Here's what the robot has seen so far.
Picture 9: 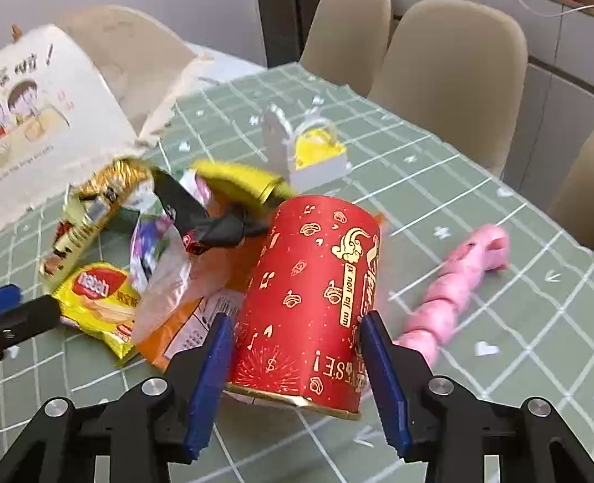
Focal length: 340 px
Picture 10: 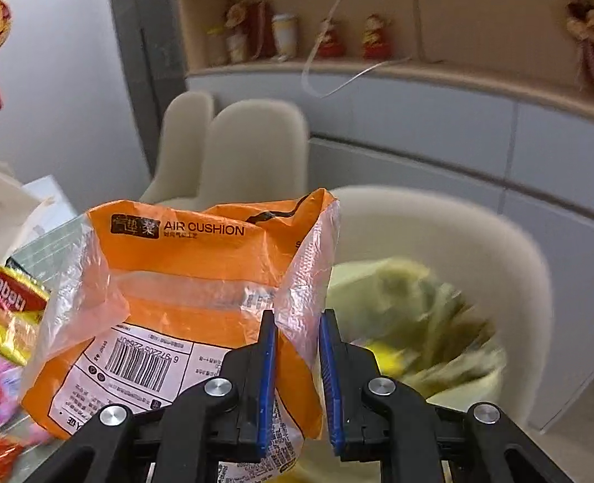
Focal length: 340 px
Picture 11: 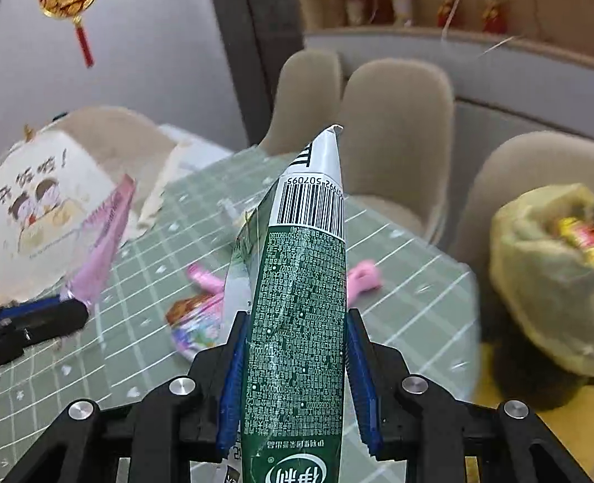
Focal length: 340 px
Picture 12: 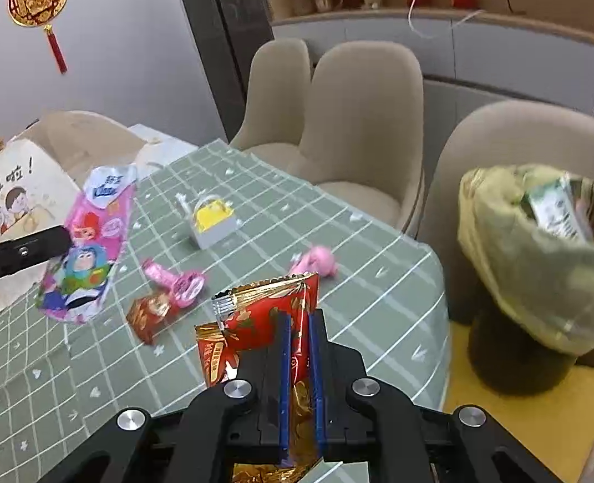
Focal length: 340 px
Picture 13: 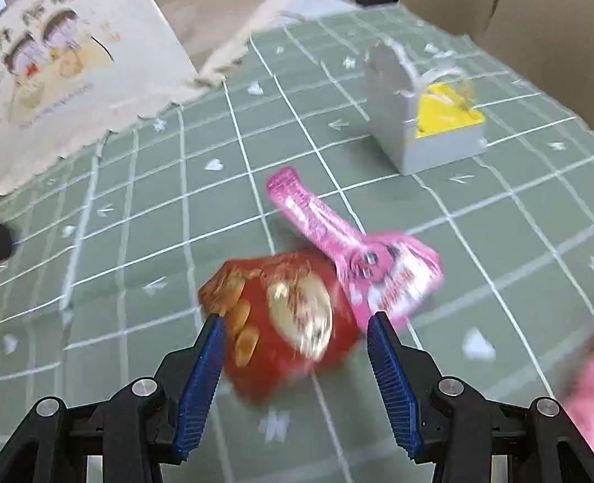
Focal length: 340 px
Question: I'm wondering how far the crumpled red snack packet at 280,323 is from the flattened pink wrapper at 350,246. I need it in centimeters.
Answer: 5.1 centimeters

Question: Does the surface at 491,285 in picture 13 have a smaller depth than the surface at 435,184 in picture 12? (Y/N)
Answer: Y

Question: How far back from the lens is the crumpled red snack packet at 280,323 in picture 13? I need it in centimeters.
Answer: 14.1 centimeters

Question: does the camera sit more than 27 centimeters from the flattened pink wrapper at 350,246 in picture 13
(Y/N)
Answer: N

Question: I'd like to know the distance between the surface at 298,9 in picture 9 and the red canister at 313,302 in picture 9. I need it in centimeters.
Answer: 174.9 centimeters

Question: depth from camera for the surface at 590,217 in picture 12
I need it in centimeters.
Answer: 35.2 centimeters

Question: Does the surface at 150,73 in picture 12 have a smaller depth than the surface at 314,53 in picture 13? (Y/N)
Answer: N

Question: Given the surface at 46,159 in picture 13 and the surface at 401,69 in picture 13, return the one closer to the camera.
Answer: The surface at 401,69 in picture 13

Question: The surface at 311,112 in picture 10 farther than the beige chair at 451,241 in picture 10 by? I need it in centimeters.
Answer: 57.3 centimeters

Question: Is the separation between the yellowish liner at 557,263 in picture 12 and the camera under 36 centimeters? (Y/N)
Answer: Y

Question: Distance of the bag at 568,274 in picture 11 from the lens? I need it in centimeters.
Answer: 27.6 centimeters

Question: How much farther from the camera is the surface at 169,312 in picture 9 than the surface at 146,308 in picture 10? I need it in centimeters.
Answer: 3.7 centimeters

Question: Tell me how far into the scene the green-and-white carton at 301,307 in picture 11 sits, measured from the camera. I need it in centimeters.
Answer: 10.3 centimeters

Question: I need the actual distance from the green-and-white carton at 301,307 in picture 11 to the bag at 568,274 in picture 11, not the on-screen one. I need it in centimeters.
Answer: 33.2 centimeters

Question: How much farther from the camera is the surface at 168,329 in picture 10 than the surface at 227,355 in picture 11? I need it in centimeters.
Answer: 4.2 centimeters

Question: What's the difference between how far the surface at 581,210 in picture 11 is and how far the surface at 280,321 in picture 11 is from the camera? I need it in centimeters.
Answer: 28.3 centimeters

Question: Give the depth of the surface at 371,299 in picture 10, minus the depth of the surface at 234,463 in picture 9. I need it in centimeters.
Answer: 21.3 centimeters

